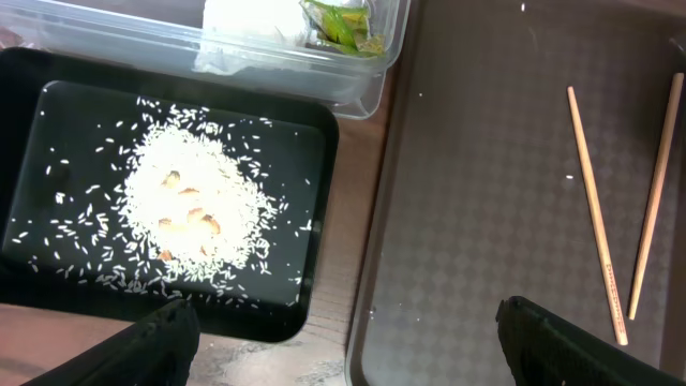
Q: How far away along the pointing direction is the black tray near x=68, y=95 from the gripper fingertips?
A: Approx. 23.6 centimetres.
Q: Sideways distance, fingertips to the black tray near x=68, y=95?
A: Approximately 24.2 centimetres to the left.
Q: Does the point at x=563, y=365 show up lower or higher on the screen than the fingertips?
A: In the photo, the point at x=563, y=365 appears lower than the fingertips.
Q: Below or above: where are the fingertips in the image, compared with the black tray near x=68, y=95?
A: The fingertips appear below the black tray near x=68, y=95 in the image.
